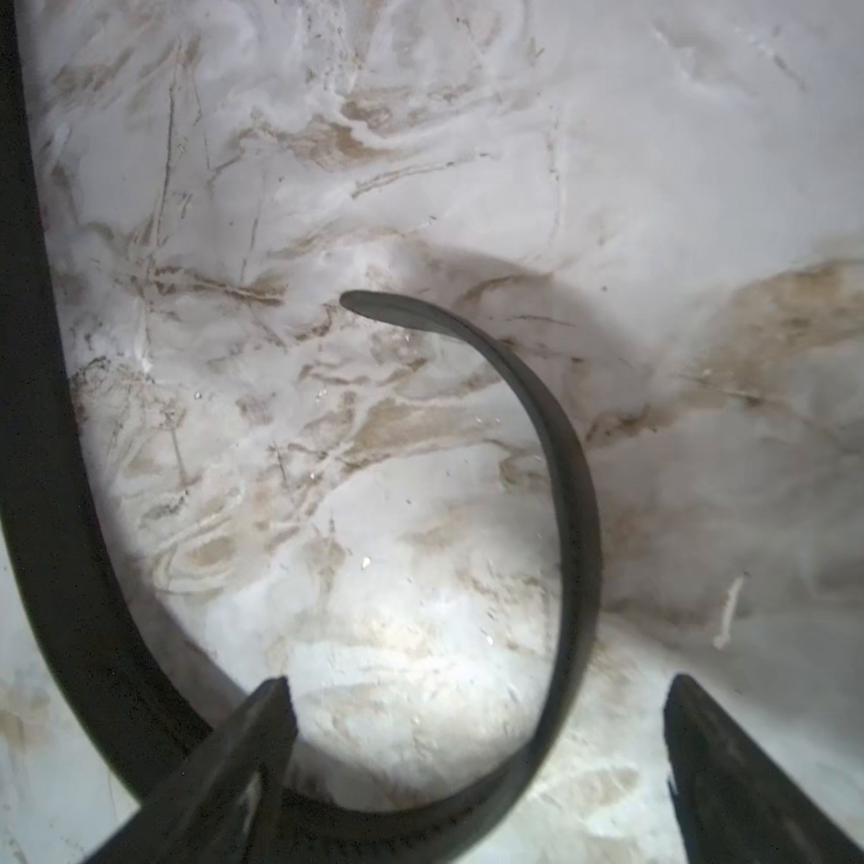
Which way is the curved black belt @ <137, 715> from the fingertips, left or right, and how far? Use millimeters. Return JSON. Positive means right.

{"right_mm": -133}

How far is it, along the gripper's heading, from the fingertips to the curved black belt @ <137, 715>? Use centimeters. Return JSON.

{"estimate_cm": 6}

